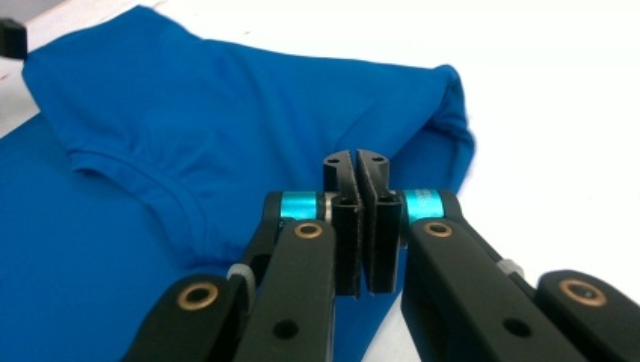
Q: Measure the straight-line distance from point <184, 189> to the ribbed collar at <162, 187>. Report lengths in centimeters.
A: approx. 1.5 centimeters
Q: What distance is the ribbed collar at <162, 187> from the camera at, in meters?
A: approx. 0.191 meters
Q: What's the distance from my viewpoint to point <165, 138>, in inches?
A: approx. 8.3 inches
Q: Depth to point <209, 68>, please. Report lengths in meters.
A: approx. 0.246 meters
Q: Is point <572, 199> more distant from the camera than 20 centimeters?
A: no
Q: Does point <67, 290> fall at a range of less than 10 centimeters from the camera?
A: no
